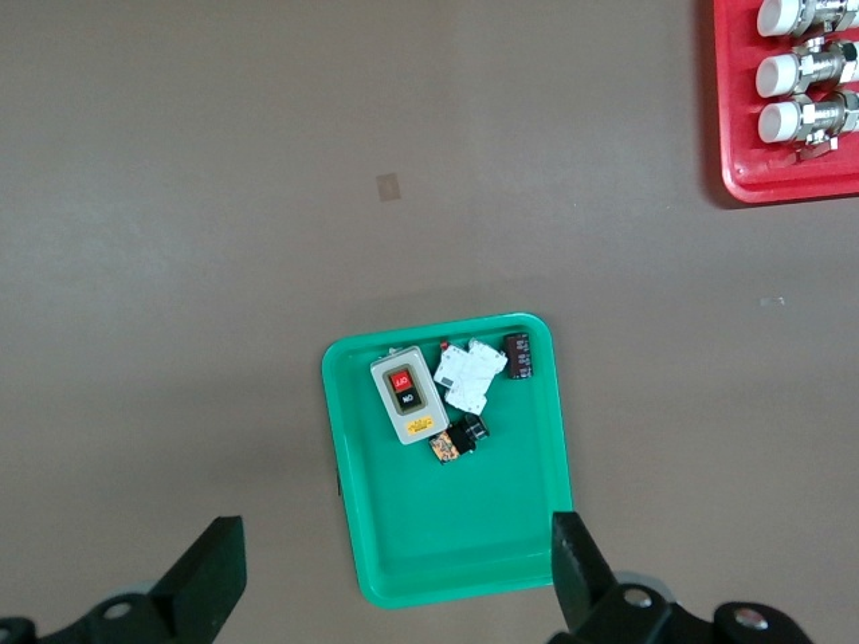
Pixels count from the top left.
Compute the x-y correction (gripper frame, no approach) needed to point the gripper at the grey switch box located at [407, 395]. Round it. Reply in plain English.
To line the gripper up with the grey switch box located at [407, 395] in its own frame, it should move 1 in to the left and 2 in down.
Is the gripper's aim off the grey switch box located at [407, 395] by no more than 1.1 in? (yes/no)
no
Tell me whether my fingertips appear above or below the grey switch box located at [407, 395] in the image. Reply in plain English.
The fingertips appear below the grey switch box located at [407, 395] in the image.
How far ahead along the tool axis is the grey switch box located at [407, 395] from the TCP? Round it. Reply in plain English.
Measured along the approach axis, the fingertips are short of the grey switch box located at [407, 395] by 16 in.
